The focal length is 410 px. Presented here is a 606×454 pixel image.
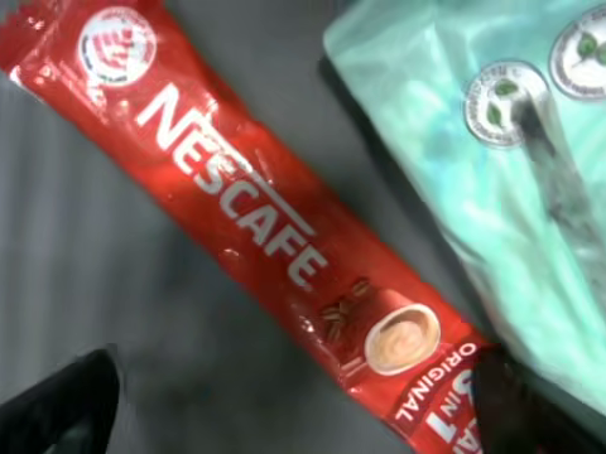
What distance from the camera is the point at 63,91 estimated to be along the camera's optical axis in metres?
0.091

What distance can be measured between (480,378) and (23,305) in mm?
113

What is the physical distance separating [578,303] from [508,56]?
1.77 inches

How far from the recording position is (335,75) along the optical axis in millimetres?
89

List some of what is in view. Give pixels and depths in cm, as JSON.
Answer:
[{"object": "red Nescafe stick", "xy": [261, 240], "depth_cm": 9.3}]

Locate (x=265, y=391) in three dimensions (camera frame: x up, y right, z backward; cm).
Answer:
(-4.1, -0.9, -10.2)

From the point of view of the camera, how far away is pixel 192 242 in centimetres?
9.8

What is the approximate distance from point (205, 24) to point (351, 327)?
0.246 ft

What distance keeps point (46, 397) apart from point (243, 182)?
55mm

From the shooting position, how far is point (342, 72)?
0.080m

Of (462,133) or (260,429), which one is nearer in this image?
(462,133)

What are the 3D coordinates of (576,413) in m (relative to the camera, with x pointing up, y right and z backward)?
(-0.030, 0.044, -0.065)

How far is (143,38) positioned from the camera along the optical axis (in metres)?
0.088

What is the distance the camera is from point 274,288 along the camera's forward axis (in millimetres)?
95

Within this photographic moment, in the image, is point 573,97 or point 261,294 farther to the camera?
point 261,294

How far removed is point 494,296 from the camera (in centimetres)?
7.9

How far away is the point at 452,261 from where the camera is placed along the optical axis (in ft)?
0.308
